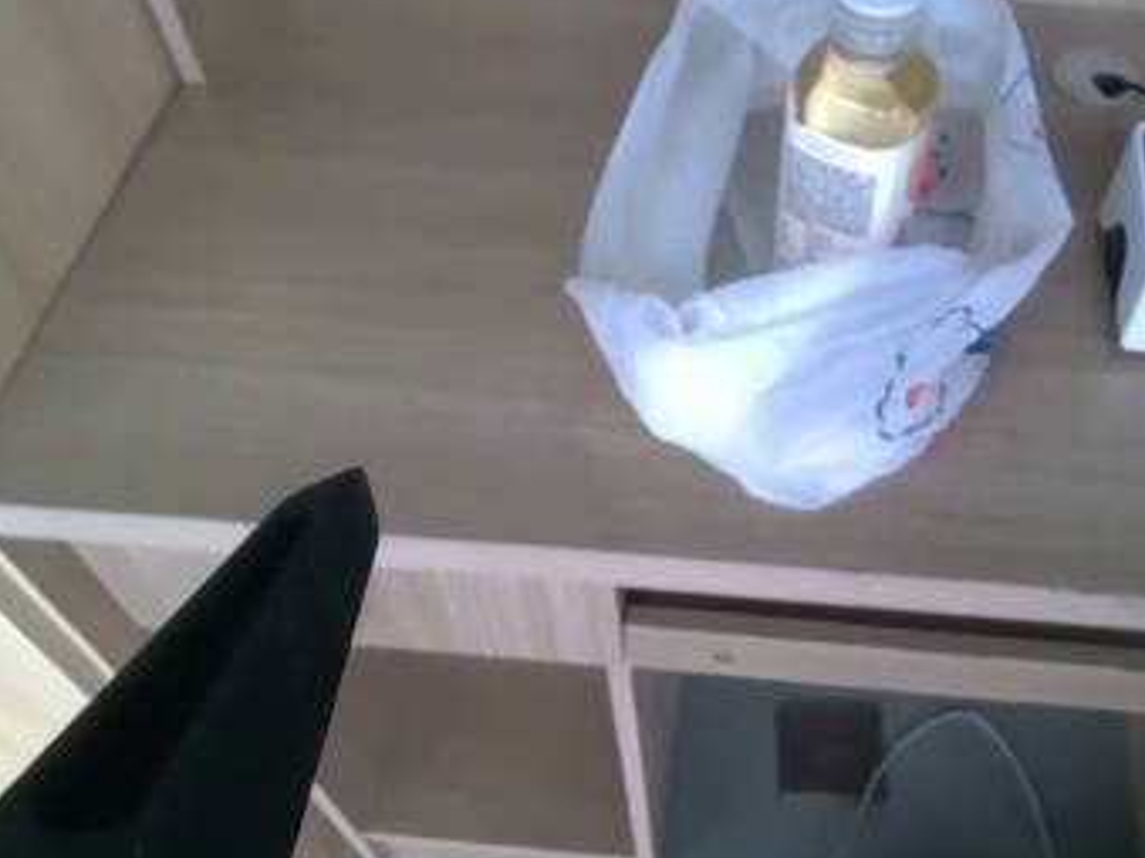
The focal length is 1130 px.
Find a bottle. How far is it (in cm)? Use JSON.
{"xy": [852, 187], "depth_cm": 51.5}
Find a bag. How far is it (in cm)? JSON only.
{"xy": [802, 373], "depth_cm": 47.3}
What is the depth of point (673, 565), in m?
0.524
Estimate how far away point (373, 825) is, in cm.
107.2
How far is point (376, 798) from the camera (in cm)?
108.6
